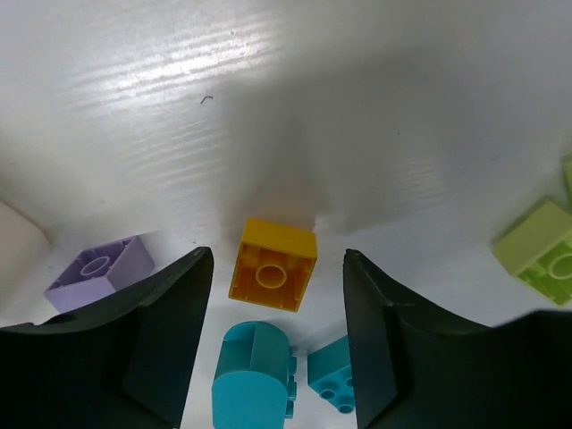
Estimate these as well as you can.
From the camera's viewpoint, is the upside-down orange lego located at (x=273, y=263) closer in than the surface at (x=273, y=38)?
no
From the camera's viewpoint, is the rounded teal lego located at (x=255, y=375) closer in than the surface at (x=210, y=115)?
no
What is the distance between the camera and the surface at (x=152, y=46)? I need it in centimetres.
12.6 cm
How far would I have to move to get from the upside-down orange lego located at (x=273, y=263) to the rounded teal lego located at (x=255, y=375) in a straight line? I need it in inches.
2.4 in
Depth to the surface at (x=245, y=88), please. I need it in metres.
0.132 m
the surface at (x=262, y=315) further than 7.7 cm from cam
yes
